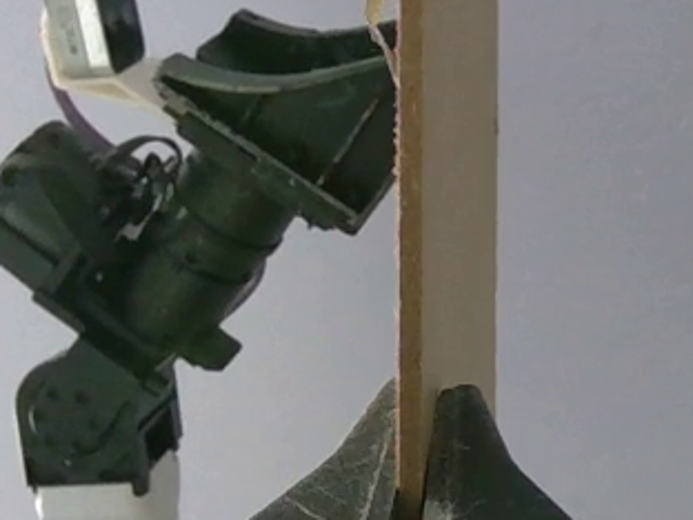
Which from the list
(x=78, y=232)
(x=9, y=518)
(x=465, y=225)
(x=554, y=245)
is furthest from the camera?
(x=9, y=518)

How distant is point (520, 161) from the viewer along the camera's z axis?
750mm

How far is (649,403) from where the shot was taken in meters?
0.758

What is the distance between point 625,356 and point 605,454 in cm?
8.3

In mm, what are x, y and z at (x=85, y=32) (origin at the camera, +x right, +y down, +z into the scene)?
(-106, -94, 418)

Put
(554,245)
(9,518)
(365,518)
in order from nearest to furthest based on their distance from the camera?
(365,518) < (554,245) < (9,518)

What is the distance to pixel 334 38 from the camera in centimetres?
47.5

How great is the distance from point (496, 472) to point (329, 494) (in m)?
0.018

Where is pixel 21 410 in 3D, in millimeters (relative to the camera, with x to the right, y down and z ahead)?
(-153, 72, 481)

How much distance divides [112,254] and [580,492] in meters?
0.468

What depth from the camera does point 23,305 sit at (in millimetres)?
843

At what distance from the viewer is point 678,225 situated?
73.9 centimetres

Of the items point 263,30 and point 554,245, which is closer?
point 263,30

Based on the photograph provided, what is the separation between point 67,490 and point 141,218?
13.6cm

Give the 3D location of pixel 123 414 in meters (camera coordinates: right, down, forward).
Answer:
(-0.104, 0.074, 0.475)

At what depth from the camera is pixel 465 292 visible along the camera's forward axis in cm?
15.3

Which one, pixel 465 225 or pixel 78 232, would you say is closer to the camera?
pixel 465 225

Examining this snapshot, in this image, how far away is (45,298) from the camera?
18.73 inches

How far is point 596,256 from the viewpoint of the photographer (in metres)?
0.750

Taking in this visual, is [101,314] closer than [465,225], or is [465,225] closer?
[465,225]

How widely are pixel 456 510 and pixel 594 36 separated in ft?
2.283

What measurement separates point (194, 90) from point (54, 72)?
0.070 metres

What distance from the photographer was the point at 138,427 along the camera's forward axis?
1.569 ft
